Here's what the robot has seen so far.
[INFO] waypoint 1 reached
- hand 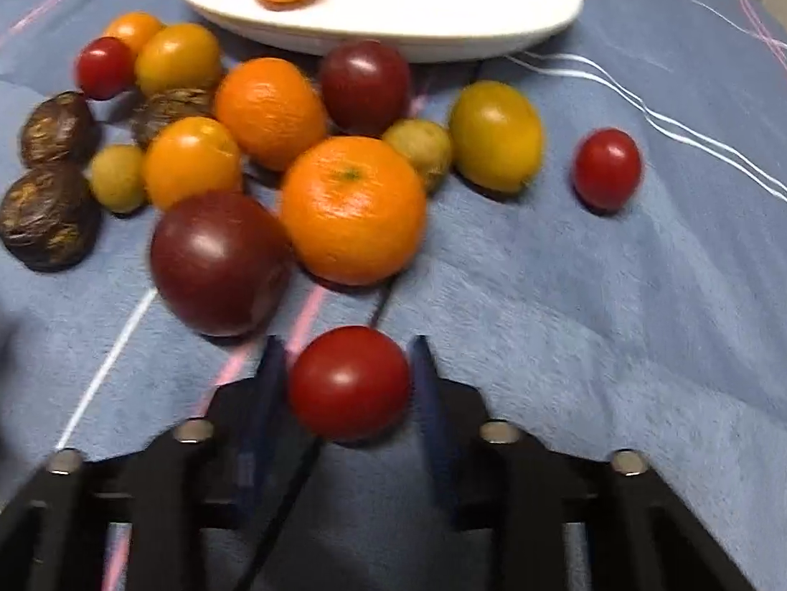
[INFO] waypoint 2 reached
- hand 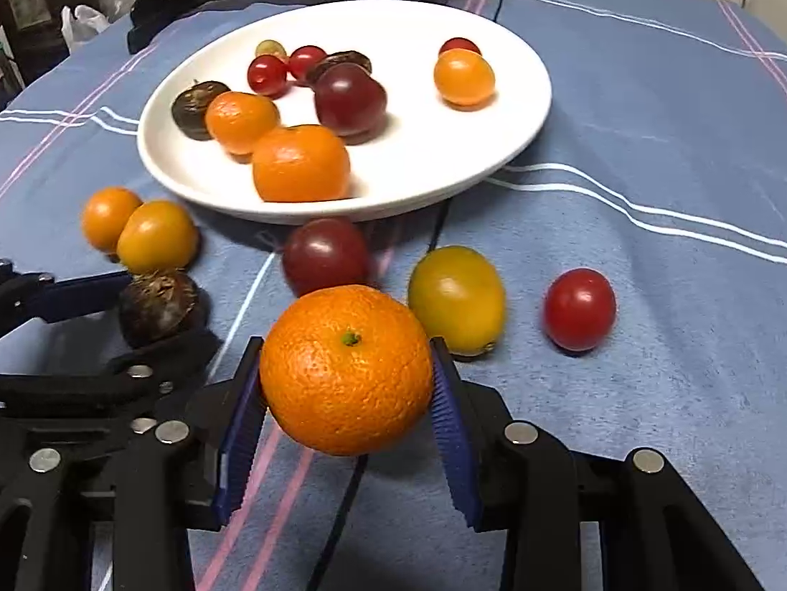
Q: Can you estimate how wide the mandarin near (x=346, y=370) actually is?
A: It's about 4.4 cm across.
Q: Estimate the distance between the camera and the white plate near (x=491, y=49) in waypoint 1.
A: Approximately 17.9 cm.
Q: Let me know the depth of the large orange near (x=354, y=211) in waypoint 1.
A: 12.0 cm.
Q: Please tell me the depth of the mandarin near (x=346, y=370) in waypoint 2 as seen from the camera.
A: The mandarin near (x=346, y=370) in waypoint 2 sits about 9.7 cm away.
